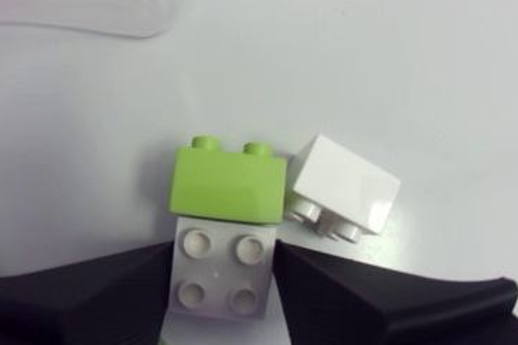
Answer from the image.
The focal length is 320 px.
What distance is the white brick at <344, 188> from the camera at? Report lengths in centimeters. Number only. 9.0
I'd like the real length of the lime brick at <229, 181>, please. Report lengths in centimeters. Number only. 3.1
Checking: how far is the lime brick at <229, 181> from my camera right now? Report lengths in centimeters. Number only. 8.9
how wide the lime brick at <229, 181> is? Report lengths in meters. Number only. 0.019
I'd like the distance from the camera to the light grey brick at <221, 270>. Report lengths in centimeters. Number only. 11.2
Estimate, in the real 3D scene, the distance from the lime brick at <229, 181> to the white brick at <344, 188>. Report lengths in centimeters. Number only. 3.4
